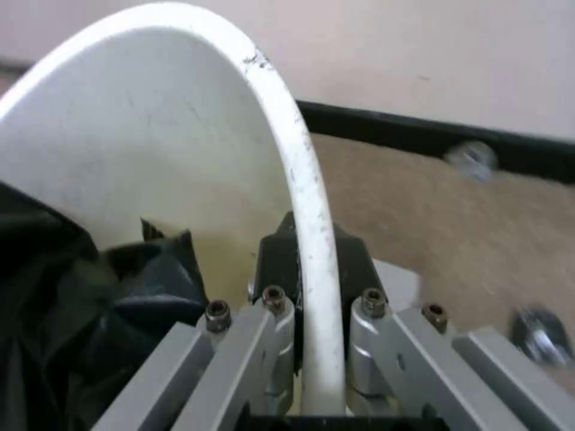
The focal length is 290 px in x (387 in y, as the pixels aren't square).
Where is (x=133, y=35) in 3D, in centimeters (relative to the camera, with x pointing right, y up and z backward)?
(-8.2, 7.2, -15.2)

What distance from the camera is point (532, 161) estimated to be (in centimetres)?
38.8

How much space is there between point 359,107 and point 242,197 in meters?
0.345

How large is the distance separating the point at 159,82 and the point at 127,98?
2.6 cm

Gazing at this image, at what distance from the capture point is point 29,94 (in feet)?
0.544

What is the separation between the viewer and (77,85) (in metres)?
0.170

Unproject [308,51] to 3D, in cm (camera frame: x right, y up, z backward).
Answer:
(3.0, 18.8, -43.8)

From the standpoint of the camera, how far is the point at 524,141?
380 millimetres

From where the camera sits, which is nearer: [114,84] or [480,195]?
[114,84]

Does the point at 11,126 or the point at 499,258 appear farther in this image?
the point at 499,258

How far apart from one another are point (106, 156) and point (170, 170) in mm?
42

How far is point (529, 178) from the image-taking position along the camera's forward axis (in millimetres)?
404

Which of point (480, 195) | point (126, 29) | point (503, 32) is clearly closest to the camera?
point (126, 29)

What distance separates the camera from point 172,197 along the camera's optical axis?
0.711 ft

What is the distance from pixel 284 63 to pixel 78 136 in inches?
13.94

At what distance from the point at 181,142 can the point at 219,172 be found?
0.029 metres

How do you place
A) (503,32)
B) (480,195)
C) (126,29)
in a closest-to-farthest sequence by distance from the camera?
(126,29) → (503,32) → (480,195)

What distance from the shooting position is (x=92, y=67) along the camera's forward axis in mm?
165

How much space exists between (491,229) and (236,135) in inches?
15.35

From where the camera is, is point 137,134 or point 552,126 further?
point 552,126

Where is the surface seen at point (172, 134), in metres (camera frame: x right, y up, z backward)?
(-0.077, 0.040, -0.192)

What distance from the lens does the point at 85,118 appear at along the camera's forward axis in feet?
0.596

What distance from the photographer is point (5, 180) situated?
17.8 centimetres
